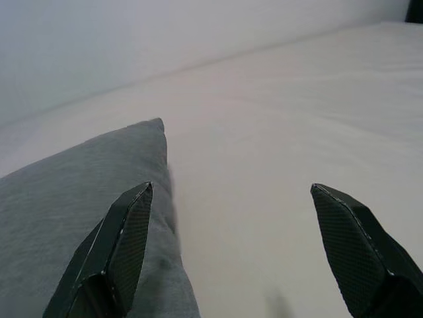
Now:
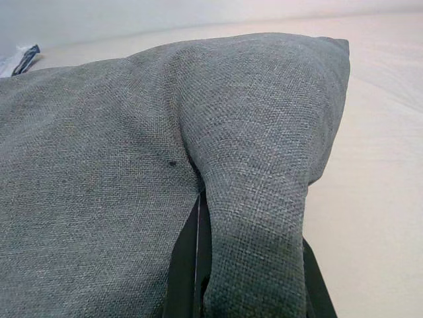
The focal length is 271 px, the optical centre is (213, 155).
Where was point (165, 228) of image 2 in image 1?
out of view
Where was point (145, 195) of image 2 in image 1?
out of view
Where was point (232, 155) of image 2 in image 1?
out of view
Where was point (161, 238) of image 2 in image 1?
out of view
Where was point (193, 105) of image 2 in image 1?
out of view
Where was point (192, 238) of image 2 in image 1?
on the gripper
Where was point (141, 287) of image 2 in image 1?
out of view
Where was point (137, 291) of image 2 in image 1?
out of view
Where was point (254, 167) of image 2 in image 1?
out of view
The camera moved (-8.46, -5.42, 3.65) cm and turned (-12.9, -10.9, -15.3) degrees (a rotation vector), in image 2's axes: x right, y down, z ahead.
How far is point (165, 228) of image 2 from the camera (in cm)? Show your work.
Match in image 1: out of view, so can't triangulate
Estimated depth ≈ 10.0 cm
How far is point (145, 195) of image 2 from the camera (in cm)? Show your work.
Match in image 1: out of view, so can't triangulate
Estimated depth ≈ 10.9 cm
